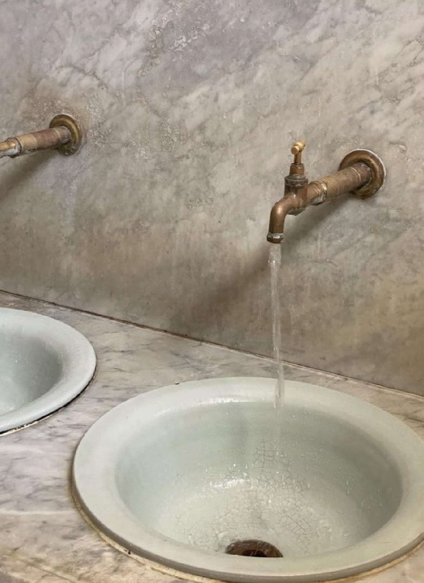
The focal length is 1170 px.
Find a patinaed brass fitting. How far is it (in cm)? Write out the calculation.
Location: (325, 188)
Opposite edges: (271, 209), (381, 160)
Size in the image = √((381 - 271)² + (209 - 160)²) = 120 px
Real size ≈ 13.1 cm
Distance from the camera = focal length · real size / size in the image = 1170 · 13.1 / 120 = 127.7 cm
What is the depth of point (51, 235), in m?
1.62
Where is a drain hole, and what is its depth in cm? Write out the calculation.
Location: (253, 549)
Opposite edges: (227, 547), (282, 552)
Size in the image = √((282 - 227)² + (552 - 547)²) = 55 px
Real size ≈ 6.0 cm
Distance from the camera = focal length · real size / size in the image = 1170 · 6.0 / 55 = 127.6 cm
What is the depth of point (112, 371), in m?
1.44
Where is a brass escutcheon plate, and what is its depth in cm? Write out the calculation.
Location: (372, 166)
Opposite edges: (356, 150), (376, 192)
Size in the image = √((376 - 356)² + (192 - 150)²) = 47 px
Real size ≈ 5.3 cm
Distance from the camera = focal length · real size / size in the image = 1170 · 5.3 / 47 = 131.9 cm
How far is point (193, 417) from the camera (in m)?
1.35
